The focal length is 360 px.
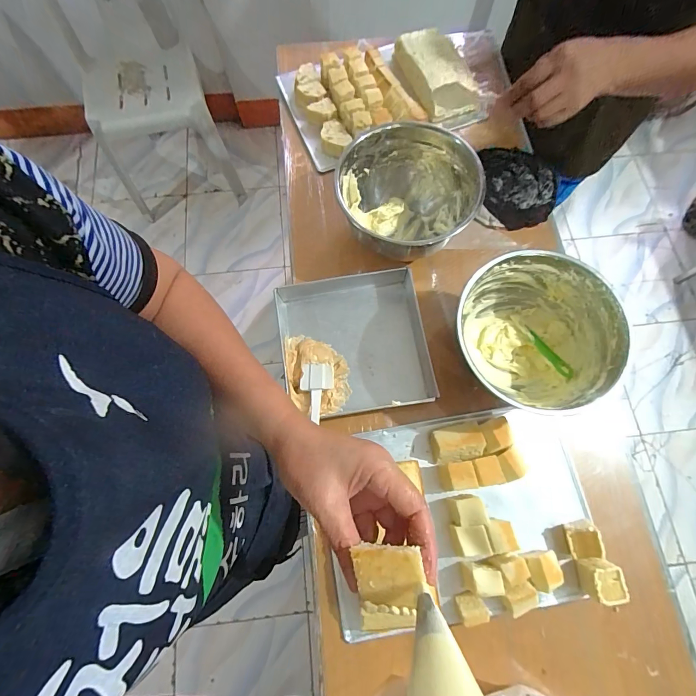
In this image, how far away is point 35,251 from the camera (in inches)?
7.20

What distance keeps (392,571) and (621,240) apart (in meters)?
1.679

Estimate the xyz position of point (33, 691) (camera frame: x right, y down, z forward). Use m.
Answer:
(-0.133, 0.146, 0.153)

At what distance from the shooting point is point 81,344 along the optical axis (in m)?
0.189

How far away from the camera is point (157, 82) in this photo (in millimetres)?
1139

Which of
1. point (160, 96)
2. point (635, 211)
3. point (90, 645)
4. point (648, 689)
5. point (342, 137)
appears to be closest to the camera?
point (90, 645)

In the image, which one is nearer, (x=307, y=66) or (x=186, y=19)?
(x=307, y=66)

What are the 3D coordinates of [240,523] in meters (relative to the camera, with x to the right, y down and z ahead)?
(-0.095, 0.155, 0.317)

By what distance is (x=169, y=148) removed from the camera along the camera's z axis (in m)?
1.506

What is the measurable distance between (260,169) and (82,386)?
62.00 inches

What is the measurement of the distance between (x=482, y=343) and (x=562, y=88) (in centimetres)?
32.2

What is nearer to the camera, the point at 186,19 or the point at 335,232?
the point at 335,232

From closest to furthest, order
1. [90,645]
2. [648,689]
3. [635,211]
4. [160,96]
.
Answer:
[90,645]
[648,689]
[160,96]
[635,211]

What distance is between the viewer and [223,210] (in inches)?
58.49

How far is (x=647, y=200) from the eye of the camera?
142.5 centimetres

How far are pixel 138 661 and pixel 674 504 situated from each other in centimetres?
151.7

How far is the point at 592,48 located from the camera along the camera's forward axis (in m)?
0.388

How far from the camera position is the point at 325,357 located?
21.81 inches

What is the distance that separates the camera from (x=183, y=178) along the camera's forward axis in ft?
4.907

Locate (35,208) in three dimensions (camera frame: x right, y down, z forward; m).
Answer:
(-0.158, -0.071, 0.183)

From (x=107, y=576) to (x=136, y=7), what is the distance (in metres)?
1.541

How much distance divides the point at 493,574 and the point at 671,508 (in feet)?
3.641
